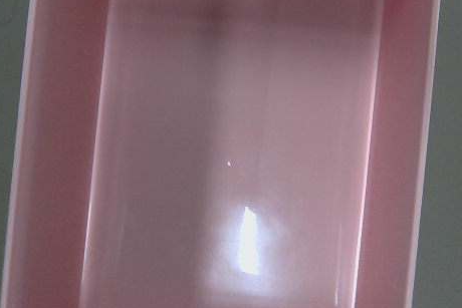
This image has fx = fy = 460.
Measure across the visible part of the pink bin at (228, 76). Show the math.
True size ~ 24.3 cm
Opposite edges: (20, 109), (425, 144)
Apparent size = sqrt((425 - 20)**2 + (144 - 109)**2) = 407 px
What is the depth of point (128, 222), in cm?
37.7
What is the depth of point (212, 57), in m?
0.374
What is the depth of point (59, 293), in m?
0.348
